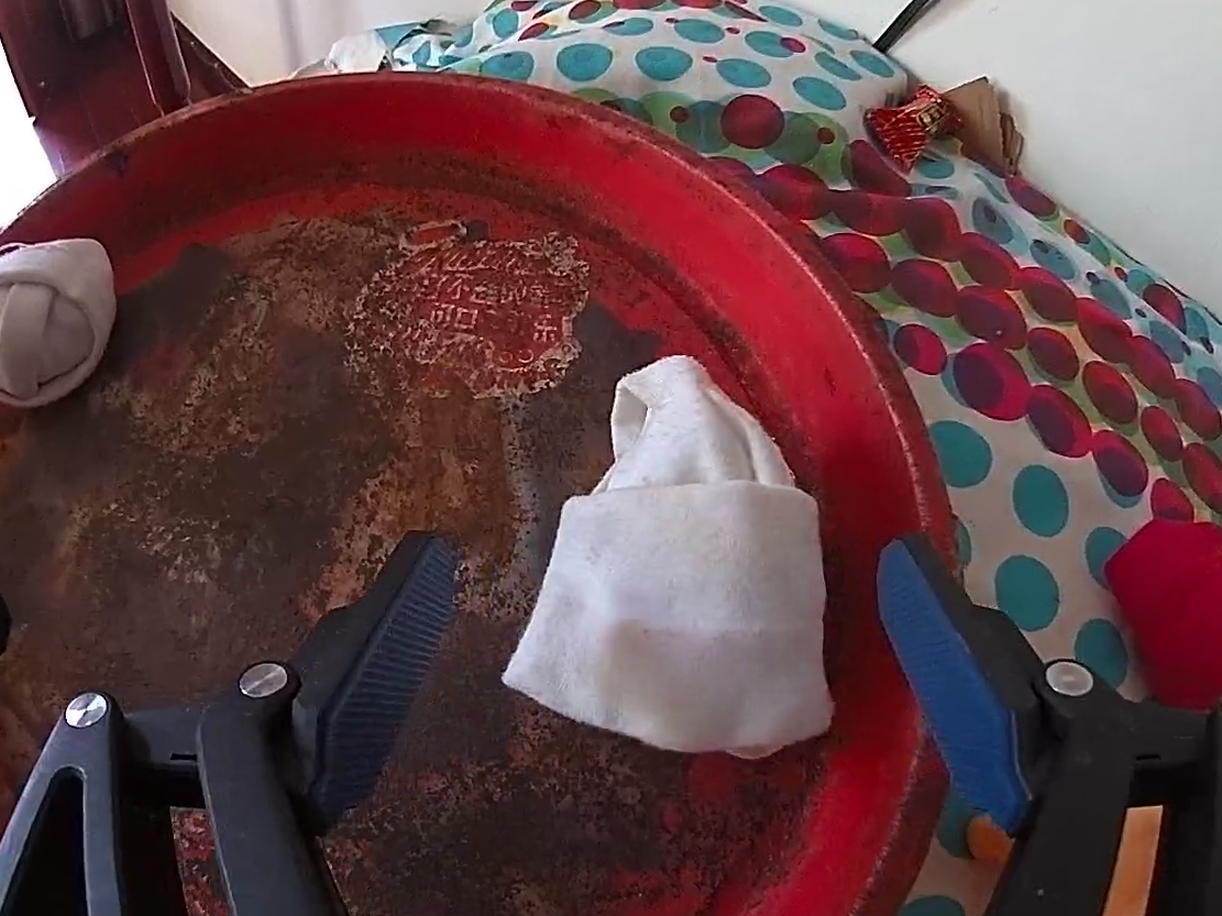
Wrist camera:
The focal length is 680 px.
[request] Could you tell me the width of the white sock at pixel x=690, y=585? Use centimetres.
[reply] 5.4 cm
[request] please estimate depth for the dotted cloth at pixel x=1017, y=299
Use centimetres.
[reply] 24.9 cm
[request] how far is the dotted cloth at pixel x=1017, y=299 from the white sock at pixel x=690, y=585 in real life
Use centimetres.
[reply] 20.2 cm
